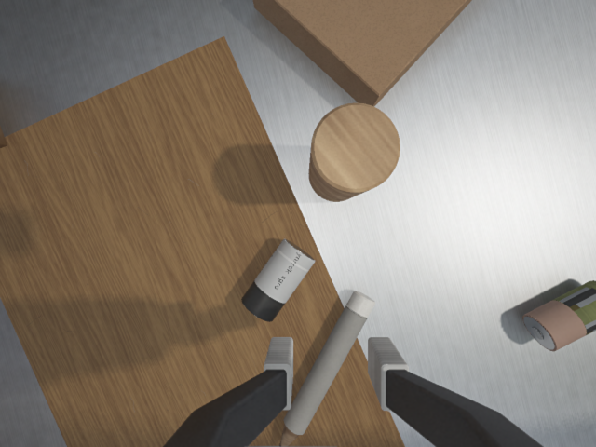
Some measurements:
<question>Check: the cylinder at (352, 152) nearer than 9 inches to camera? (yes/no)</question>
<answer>yes</answer>
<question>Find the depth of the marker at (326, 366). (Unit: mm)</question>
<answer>~209 millimeters</answer>
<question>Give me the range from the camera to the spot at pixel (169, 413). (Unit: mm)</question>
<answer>~229 millimeters</answer>
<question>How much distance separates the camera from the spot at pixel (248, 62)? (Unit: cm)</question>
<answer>~22.4 centimeters</answer>
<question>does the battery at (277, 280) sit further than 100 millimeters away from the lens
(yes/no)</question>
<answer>yes</answer>
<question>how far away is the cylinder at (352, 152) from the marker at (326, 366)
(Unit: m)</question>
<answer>~0.145 meters</answer>
